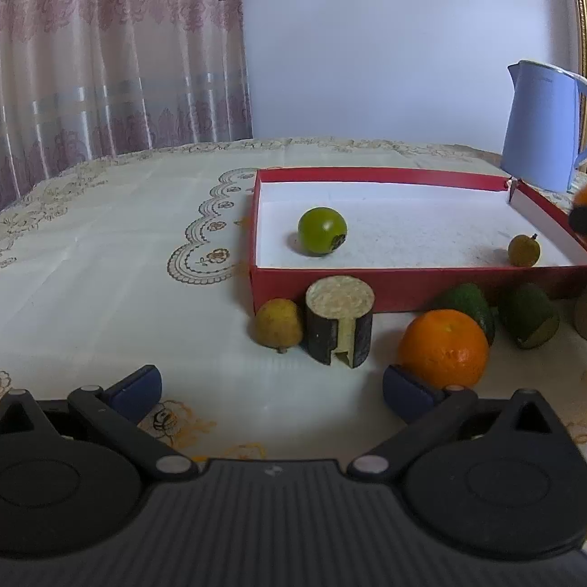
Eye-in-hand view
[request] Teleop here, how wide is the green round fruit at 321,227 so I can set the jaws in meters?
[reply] 0.036 meters
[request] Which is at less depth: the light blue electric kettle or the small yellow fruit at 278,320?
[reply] the small yellow fruit
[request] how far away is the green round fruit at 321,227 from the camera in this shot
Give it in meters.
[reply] 0.235 meters
